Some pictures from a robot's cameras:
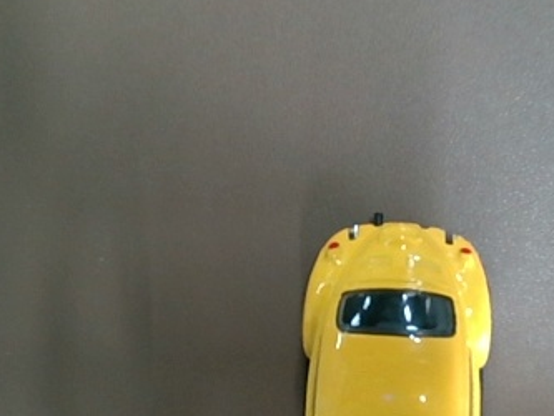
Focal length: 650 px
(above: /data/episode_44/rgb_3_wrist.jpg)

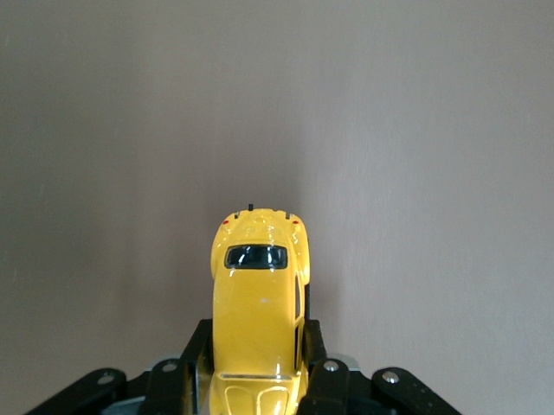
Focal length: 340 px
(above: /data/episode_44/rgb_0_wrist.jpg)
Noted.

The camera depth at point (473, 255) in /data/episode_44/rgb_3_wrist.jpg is 15.1 centimetres.
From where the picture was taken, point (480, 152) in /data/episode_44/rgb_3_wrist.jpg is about 16.5 centimetres away.
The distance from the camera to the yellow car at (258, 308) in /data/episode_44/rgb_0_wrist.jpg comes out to 13.1 centimetres.
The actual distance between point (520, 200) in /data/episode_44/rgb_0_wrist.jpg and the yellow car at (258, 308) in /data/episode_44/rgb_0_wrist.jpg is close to 16.4 centimetres.
